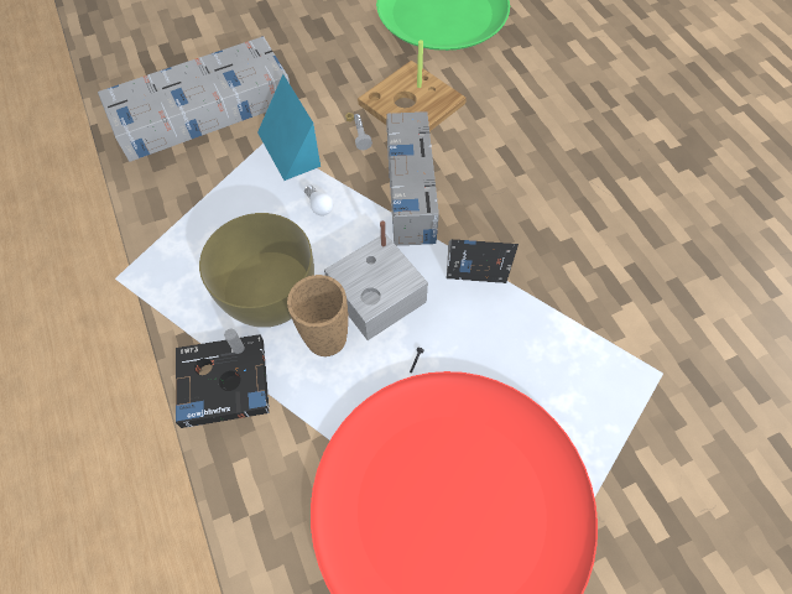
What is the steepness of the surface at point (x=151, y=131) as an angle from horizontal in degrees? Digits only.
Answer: 89
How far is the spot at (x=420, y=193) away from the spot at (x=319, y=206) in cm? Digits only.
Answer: 11.2
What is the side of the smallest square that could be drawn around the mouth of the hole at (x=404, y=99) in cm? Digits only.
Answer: 2.9
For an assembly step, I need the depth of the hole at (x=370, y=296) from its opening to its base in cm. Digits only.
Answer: 0.8
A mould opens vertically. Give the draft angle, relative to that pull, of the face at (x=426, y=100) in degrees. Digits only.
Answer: 90
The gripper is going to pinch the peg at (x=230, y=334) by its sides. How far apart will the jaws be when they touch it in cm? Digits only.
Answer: 1.1
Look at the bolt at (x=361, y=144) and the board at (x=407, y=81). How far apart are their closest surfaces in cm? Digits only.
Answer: 1.8
